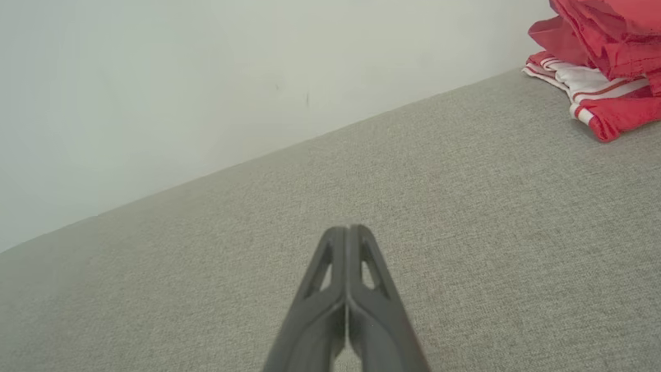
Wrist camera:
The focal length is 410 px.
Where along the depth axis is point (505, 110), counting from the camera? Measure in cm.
34.4 centimeters.
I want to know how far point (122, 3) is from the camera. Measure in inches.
23.5 inches.
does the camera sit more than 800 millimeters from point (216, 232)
No.
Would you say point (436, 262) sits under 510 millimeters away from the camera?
Yes.
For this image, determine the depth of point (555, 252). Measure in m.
0.202 meters.
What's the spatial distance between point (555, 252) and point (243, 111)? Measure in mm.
541 millimeters.
